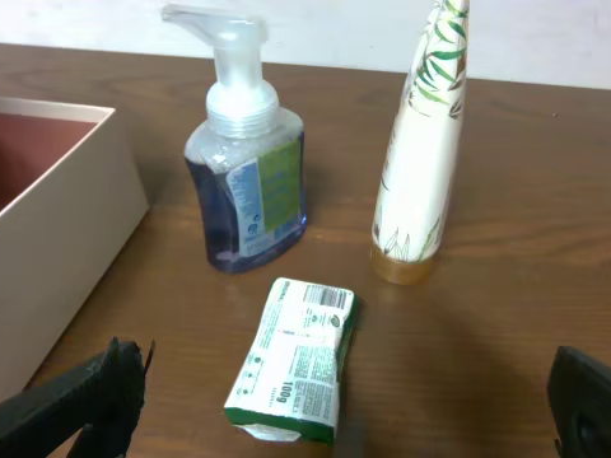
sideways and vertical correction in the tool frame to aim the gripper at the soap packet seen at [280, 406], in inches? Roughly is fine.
1 inch to the left and 4 inches down
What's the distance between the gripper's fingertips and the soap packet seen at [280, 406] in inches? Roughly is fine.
5 inches
